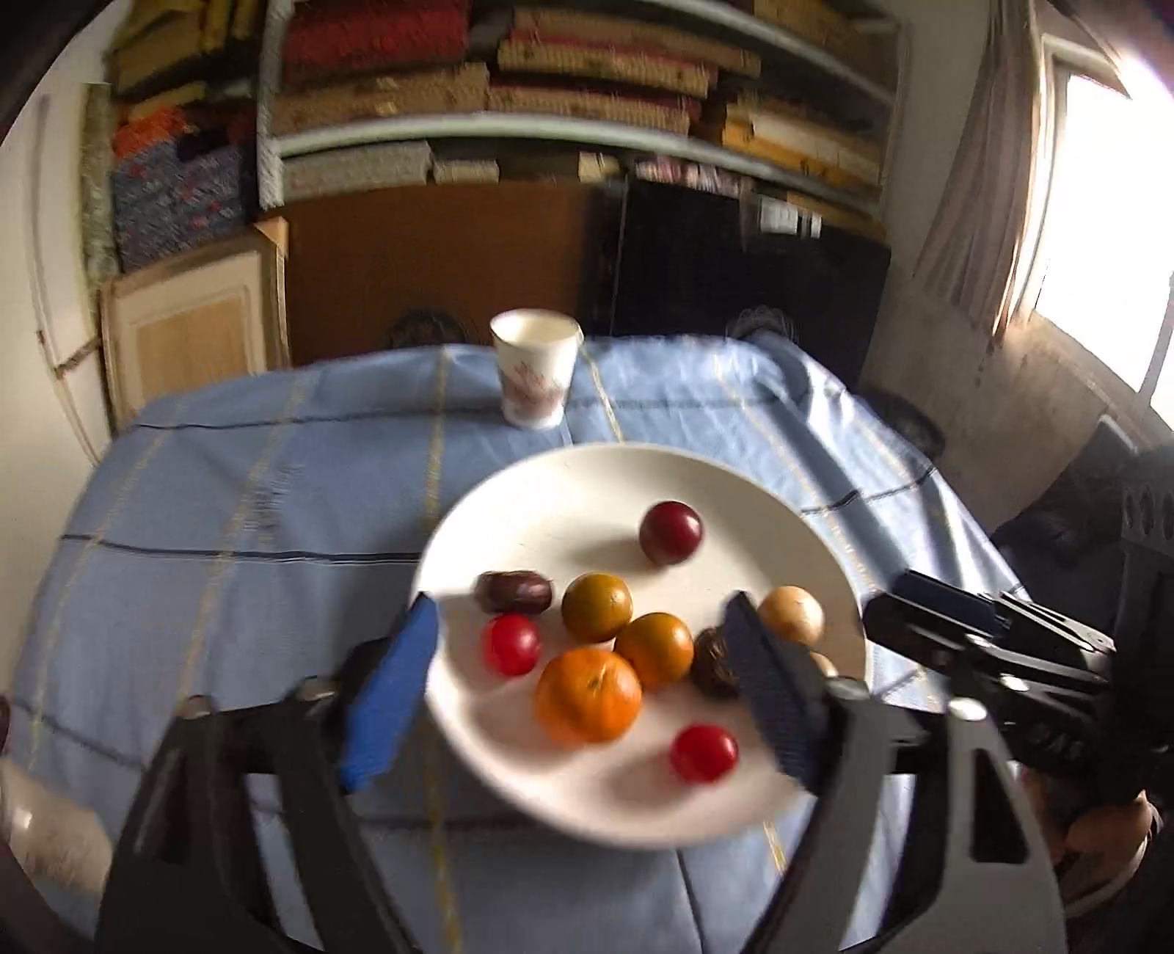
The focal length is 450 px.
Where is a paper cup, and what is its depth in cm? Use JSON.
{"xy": [532, 405], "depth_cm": 37.0}
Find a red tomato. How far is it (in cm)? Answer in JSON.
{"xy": [703, 753], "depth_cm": 16.6}
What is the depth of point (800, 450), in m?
0.41
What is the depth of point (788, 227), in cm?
104.6
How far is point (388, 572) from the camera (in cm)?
25.9
